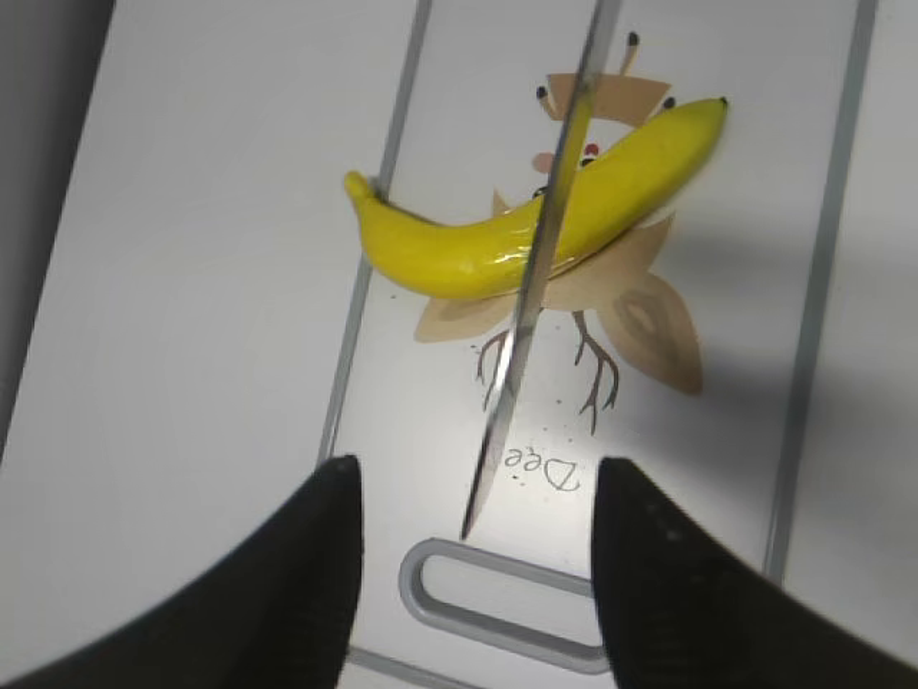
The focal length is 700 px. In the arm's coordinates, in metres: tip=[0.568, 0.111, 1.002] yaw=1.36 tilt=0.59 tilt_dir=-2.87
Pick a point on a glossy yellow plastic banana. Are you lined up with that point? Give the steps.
Glossy yellow plastic banana: pixel (448, 261)
Where the gripper would land: (609, 467)
Error right in the picture ≈ -0.067 m
Error up in the picture ≈ 0.092 m
Picture right, in the arm's axes = (cos(yaw), sin(yaw)) = (cos(1.36), sin(1.36)) = (0.209, 0.978)
Picture up, in the arm's axes = (-sin(yaw), cos(yaw)) = (-0.978, 0.209)
Move = error right × picture right + error up × picture up = -0.067 × (0.209, 0.978) + 0.092 × (-0.978, 0.209) = (-0.104, -0.046) m
Target = tip + move = (0.568, 0.111) + (-0.104, -0.046) = (0.464, 0.065) m
Distance to move = √((-0.104)² + (-0.046)²) = 0.114 m
Lined up (within 0.02 m)? 0.114 ≥ 0.02, so no
